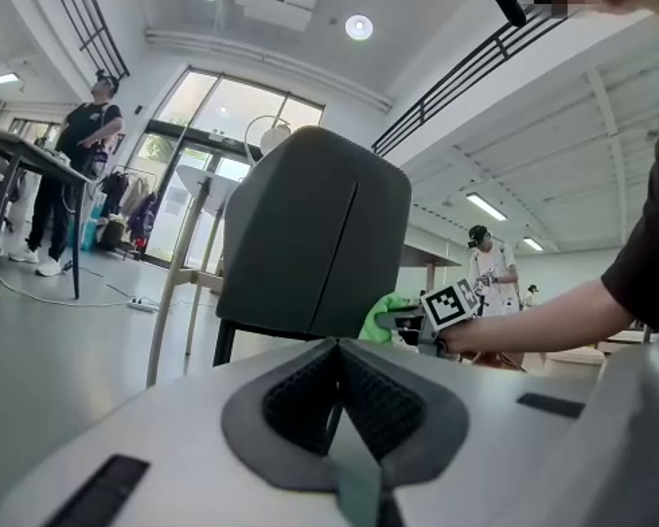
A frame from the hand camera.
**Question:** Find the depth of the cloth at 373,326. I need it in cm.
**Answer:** About 43.6 cm.

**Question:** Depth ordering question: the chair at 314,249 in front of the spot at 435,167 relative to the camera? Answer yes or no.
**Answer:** yes

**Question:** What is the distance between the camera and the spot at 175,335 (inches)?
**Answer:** 40.2 in from the camera.

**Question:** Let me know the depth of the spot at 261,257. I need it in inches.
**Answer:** Looks like 14.1 in.

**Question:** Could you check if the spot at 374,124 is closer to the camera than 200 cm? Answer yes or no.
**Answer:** no

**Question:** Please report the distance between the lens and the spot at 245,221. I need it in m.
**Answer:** Estimated at 0.345 m.

